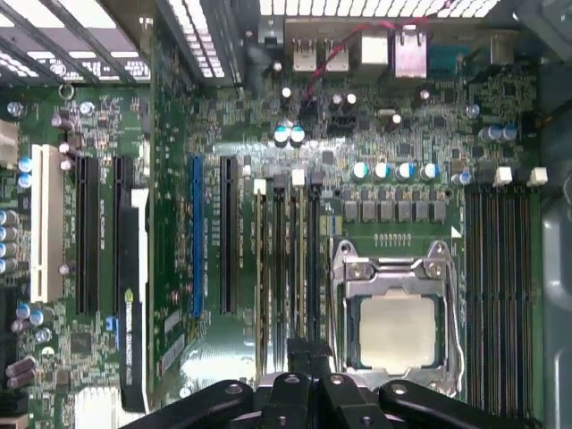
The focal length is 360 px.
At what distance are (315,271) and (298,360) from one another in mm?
79

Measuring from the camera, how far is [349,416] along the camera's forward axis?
87 mm

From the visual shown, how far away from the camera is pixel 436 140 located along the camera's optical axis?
0.21 meters

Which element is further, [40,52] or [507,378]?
[507,378]

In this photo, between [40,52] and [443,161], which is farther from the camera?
[443,161]

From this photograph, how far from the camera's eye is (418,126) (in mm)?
211

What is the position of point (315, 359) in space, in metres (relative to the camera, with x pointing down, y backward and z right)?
(0.052, -0.132, 0.012)

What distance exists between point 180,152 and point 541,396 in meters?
0.25

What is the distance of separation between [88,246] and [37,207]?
0.107ft

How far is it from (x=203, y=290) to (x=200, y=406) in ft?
0.38

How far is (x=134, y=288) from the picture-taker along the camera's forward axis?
0.14 metres

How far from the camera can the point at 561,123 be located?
0.20 metres

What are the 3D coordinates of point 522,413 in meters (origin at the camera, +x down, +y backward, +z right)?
(0.113, -0.204, 0.139)

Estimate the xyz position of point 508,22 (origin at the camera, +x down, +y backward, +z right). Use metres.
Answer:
(-0.100, -0.177, 0.113)

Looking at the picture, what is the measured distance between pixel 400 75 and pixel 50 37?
0.549 feet

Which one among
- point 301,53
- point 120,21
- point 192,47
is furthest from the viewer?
point 301,53

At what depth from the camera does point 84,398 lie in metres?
0.19

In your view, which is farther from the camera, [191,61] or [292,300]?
[292,300]

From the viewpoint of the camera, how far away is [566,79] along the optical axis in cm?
18.9

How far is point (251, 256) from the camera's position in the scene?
0.21 m

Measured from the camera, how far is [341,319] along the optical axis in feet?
0.67

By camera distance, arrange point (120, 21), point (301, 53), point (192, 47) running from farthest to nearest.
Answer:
point (301, 53)
point (192, 47)
point (120, 21)

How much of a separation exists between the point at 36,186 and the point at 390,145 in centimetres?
20.0
